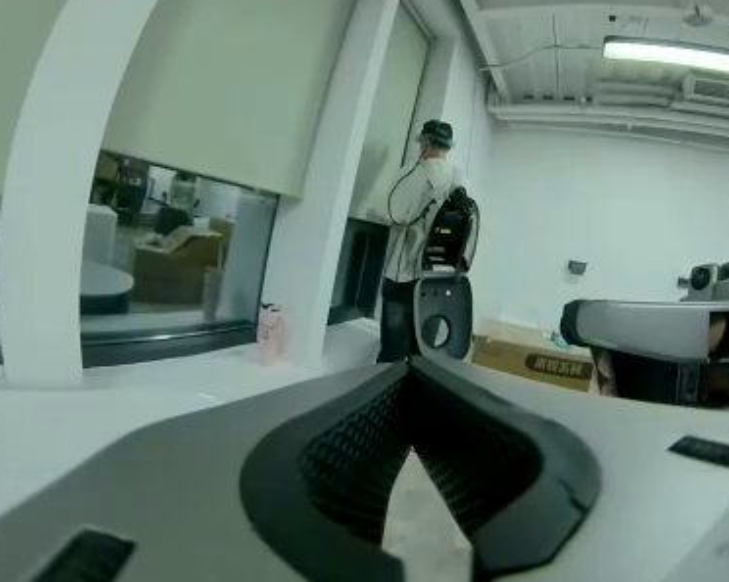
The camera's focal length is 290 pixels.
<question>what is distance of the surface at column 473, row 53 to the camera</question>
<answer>About 1.80 metres from the camera.</answer>
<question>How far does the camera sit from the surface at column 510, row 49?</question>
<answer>Looks like 1.78 metres.</answer>
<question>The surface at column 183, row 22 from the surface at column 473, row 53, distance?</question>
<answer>Close to 2.21 metres.</answer>
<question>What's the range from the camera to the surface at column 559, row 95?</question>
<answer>Its depth is about 2.24 metres.</answer>
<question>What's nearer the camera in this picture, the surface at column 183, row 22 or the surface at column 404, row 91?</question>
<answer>The surface at column 183, row 22 is closer.</answer>
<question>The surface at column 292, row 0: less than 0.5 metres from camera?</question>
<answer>Nope.</answer>
